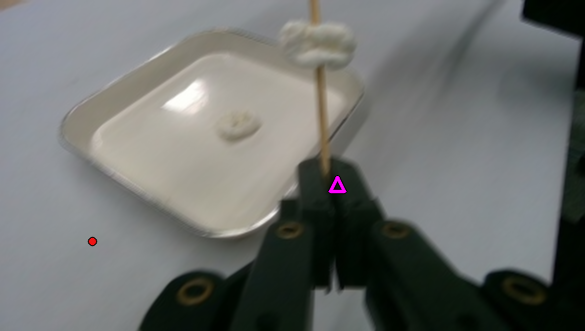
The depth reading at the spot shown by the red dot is 151 millimeters.
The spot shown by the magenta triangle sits 86 millimeters from the camera.
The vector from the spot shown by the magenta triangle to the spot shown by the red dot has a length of 135 millimeters.
